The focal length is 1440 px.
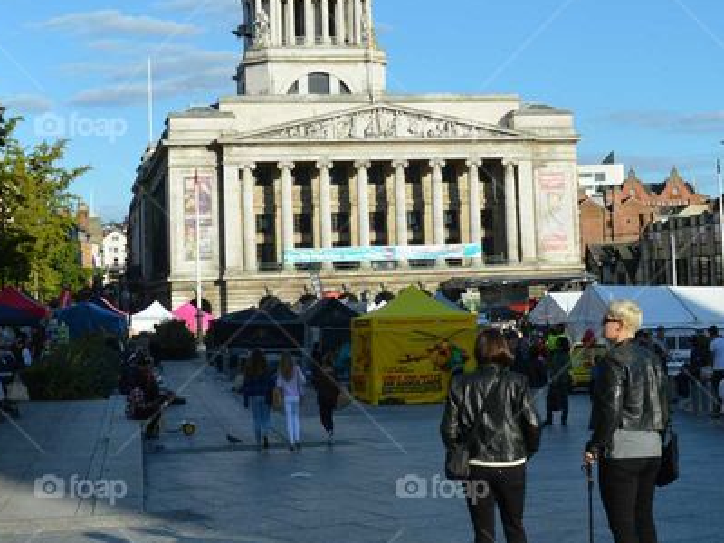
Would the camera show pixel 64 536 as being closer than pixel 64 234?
Yes

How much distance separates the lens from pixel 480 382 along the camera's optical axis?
358 inches

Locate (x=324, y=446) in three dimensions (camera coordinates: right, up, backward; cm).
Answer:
(-56, -267, -2250)

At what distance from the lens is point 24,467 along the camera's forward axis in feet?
62.4

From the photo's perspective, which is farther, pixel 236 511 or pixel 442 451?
pixel 442 451

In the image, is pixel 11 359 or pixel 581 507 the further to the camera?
pixel 11 359

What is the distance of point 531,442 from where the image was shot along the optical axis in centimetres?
908

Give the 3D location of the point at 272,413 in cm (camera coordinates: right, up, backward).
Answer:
(-182, -288, -2983)

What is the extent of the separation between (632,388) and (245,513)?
649cm

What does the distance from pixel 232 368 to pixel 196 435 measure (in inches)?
918

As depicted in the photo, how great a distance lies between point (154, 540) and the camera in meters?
12.6

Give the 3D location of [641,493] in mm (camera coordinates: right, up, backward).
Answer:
(1709, -1347, -8882)

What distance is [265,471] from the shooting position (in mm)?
18714

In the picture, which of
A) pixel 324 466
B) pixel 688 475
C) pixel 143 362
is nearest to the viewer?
pixel 688 475

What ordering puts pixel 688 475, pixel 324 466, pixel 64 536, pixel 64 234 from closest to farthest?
pixel 64 536, pixel 688 475, pixel 324 466, pixel 64 234

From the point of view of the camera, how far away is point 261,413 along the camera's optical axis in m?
22.0

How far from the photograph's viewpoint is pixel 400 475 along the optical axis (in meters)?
17.5

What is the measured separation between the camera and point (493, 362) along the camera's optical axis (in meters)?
9.26

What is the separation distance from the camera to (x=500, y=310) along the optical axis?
255 feet

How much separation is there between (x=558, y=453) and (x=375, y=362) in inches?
536

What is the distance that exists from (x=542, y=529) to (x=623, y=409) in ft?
11.7

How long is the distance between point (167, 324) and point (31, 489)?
47.3m

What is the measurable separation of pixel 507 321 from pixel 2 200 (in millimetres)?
21538
